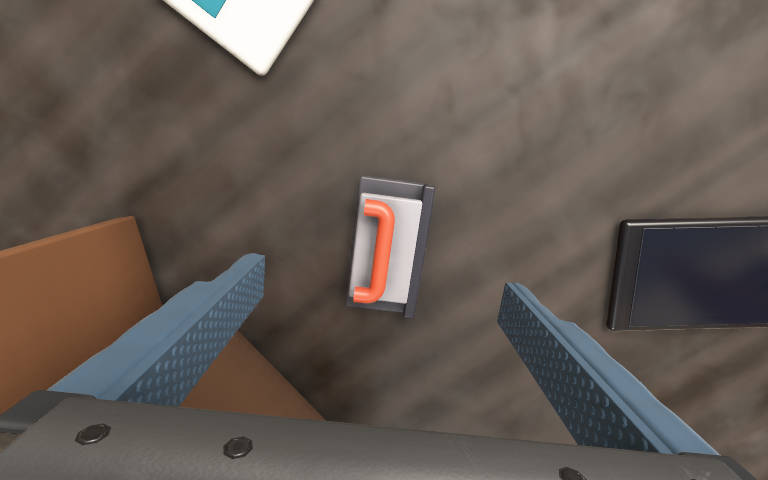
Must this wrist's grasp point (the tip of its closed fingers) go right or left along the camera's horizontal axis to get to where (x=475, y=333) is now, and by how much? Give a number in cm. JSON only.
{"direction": "right", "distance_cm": 6.6}

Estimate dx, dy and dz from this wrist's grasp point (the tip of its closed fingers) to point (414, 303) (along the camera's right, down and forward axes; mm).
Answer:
(20, 15, 46)

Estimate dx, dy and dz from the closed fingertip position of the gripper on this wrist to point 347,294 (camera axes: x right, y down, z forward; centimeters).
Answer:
(-2.5, 1.0, 5.1)

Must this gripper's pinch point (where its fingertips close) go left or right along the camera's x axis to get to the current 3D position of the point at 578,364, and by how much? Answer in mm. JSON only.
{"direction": "right", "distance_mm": 66}

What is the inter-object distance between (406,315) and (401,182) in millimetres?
88

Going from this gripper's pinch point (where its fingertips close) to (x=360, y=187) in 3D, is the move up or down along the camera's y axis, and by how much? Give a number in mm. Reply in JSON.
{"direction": "up", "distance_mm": 60}

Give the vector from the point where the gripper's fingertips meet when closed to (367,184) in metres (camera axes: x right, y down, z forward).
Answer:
(-0.010, -0.062, 0.033)

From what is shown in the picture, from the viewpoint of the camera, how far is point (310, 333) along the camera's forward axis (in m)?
0.27

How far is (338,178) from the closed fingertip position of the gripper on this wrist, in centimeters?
8.2

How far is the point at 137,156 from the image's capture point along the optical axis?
0.24m

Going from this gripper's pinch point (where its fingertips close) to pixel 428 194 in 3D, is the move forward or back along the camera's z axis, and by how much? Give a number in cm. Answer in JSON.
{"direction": "forward", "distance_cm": 2.8}

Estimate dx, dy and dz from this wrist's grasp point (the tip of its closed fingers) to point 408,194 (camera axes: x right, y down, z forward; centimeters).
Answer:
(1.6, -5.6, 3.5)

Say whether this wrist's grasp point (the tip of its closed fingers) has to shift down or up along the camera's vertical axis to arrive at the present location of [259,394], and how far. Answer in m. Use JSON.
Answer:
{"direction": "down", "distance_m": 0.073}

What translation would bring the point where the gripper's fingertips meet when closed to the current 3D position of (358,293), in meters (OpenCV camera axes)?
(-0.016, 0.006, 0.029)

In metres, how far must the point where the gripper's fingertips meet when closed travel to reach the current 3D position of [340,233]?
0.06

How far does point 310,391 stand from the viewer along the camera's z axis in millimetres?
283

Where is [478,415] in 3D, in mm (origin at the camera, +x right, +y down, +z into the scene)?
(72, 134, 289)

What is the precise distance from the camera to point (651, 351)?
277mm
